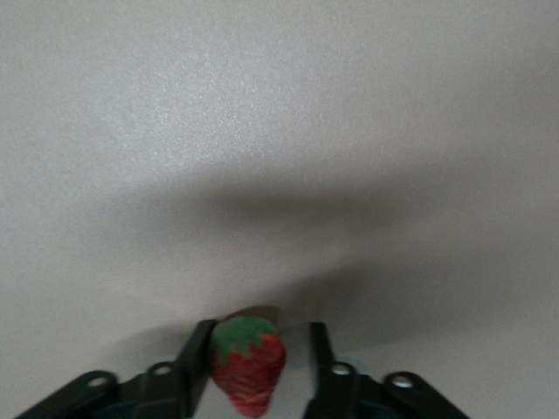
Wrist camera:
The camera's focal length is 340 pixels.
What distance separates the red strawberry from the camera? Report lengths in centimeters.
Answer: Approximately 12.5 cm.
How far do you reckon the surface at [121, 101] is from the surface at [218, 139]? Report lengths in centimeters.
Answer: Approximately 4.0 cm.
